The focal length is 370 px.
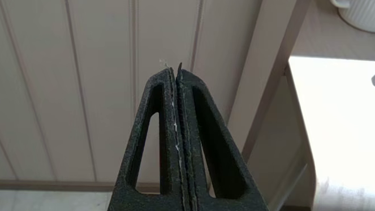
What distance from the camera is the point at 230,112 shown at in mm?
860

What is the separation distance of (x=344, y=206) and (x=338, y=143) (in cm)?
6.8

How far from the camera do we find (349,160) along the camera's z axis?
421mm

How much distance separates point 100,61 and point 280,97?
14.24 inches

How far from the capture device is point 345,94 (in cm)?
48.5

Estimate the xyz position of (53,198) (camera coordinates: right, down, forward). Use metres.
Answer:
(-0.400, 0.279, 1.071)

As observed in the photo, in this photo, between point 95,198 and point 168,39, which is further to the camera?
point 95,198

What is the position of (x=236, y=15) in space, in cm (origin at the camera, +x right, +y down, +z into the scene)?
(8.7, -16.3, 67.5)

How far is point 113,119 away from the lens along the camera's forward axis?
34.40 inches

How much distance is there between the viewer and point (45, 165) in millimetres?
1008

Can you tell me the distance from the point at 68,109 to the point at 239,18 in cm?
43.9

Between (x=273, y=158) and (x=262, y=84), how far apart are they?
1.487 feet

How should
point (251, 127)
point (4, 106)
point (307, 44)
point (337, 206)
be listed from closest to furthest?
point (337, 206) < point (307, 44) < point (251, 127) < point (4, 106)

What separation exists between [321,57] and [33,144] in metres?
0.729

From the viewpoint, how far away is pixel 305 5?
448 mm

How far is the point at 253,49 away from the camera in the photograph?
2.170ft

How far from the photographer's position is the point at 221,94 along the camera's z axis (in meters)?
0.828

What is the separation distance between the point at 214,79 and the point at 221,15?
0.160 m

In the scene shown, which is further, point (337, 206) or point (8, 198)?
point (8, 198)

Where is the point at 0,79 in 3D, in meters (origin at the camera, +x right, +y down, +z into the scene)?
(-0.406, -0.057, 0.759)

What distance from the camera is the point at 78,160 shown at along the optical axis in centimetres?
99.7

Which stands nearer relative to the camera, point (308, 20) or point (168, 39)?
point (308, 20)

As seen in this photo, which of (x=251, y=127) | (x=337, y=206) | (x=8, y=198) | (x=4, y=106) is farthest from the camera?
(x=8, y=198)
